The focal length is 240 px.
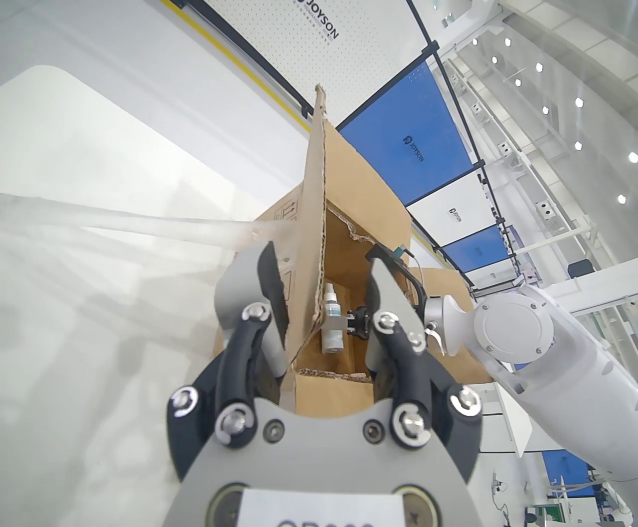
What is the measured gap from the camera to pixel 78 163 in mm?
267

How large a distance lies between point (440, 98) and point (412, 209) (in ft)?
4.67

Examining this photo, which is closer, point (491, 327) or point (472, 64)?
point (491, 327)

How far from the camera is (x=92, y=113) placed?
29.6cm

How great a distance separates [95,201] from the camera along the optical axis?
0.27 m

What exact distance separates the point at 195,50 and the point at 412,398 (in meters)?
2.13

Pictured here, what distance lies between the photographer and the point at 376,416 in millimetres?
62

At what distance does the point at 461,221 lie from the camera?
11.171ft

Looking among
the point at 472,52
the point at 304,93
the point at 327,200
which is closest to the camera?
the point at 327,200

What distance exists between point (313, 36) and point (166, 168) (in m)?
2.03

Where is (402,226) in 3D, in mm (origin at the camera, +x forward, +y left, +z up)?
(501, -164, 78)

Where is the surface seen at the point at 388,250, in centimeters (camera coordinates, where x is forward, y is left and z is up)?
(36.0, -9.6, 2.1)

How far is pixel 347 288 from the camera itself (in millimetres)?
563

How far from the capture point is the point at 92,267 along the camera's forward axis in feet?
0.81

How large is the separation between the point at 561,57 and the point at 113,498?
7654 mm

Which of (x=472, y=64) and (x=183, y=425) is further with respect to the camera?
(x=472, y=64)

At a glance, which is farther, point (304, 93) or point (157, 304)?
point (304, 93)

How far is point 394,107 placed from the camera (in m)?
2.13

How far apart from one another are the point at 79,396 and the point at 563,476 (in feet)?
20.81

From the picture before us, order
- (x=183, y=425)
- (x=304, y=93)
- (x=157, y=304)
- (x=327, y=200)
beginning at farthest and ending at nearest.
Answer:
(x=304, y=93) → (x=327, y=200) → (x=157, y=304) → (x=183, y=425)

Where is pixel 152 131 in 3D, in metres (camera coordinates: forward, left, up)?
(0.353, 0.267, 0.205)

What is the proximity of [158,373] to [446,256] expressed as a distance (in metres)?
4.50

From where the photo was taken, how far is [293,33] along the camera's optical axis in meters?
1.66
